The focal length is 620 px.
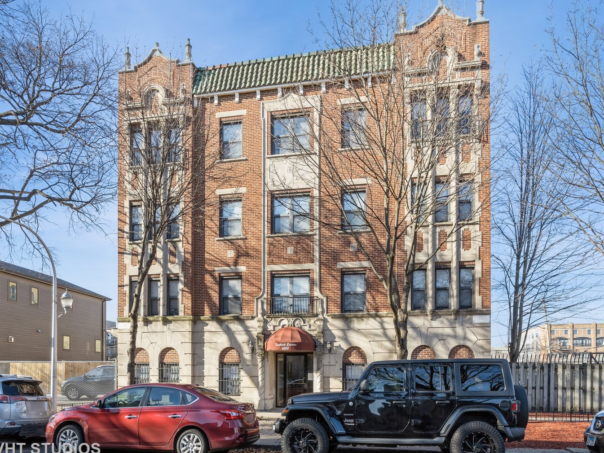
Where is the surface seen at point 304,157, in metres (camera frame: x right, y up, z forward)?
(0.06, 1.92, 17.27)

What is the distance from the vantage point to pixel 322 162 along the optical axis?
20110 mm

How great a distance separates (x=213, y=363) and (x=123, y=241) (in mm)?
5805

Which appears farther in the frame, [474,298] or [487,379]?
[474,298]

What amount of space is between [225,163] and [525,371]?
41.5 ft

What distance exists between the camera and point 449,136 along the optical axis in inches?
620

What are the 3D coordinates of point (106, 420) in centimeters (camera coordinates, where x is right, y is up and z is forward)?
(-394, -391, 1246)

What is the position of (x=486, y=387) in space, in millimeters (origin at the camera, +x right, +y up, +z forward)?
(3199, -2793, 10767)

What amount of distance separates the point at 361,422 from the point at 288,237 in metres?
11.7

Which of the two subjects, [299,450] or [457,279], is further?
[457,279]

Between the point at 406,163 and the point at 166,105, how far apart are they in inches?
311

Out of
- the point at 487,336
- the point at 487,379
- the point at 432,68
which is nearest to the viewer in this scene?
the point at 487,379

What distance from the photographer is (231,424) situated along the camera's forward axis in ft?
38.8

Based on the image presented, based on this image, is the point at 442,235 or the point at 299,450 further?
the point at 442,235

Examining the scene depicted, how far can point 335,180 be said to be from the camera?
1656cm

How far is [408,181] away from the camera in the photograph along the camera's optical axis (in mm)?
16290

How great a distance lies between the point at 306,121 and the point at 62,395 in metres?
15.8

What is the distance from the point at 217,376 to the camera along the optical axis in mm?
22180

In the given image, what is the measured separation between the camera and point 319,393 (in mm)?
11656

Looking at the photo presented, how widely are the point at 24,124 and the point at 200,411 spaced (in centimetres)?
972

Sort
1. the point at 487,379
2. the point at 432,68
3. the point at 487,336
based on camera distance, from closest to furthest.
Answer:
the point at 487,379, the point at 432,68, the point at 487,336

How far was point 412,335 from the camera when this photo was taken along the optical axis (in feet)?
67.4

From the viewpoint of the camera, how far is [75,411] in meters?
12.8
